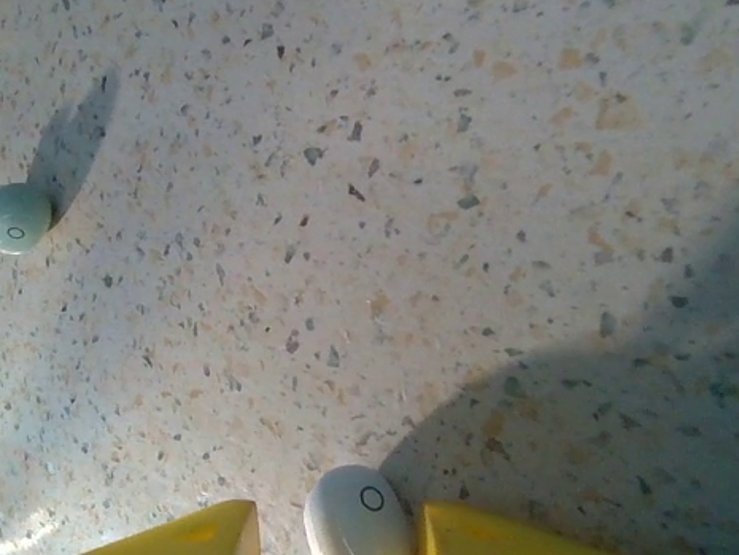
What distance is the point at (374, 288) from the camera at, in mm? About 104 millimeters.
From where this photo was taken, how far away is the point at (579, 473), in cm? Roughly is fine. About 8 centimeters from the camera.
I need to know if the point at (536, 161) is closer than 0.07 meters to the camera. no
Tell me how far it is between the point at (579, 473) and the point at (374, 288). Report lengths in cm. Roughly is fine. They're about 4 centimeters apart.
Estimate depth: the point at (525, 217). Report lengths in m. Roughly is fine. It's roughly 0.09 meters from the lens.
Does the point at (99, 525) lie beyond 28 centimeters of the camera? no
